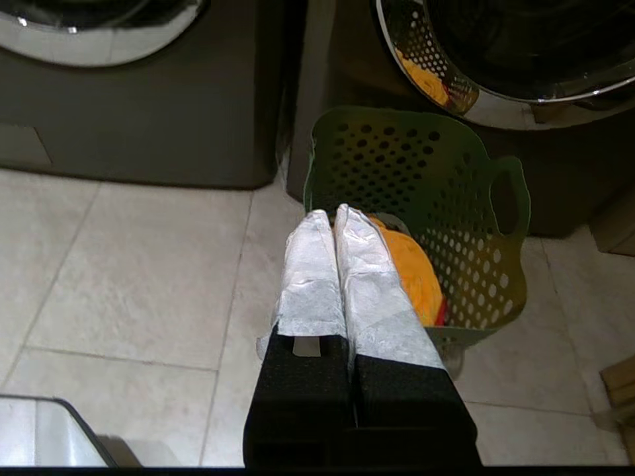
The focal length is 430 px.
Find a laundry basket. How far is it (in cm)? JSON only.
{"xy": [454, 217], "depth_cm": 73.7}
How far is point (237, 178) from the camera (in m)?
0.929
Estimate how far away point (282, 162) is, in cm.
99.9
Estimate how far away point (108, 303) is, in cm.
78.2
